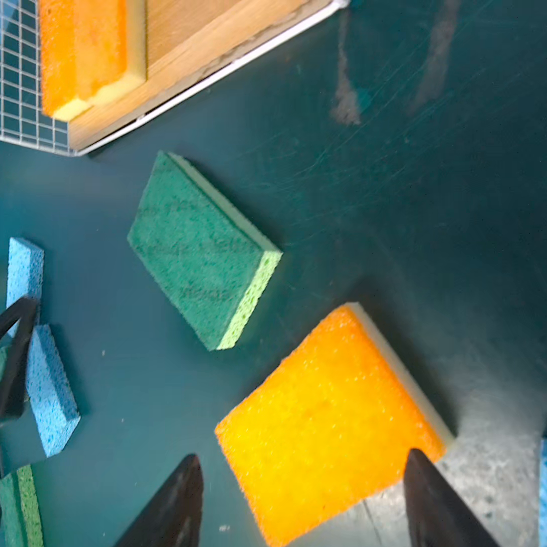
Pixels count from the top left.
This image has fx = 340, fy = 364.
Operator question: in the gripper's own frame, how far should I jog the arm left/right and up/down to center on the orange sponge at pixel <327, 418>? Right 0.015 metres, down 0.037 metres.
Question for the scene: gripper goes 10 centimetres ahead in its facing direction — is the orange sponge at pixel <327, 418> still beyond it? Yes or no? No.
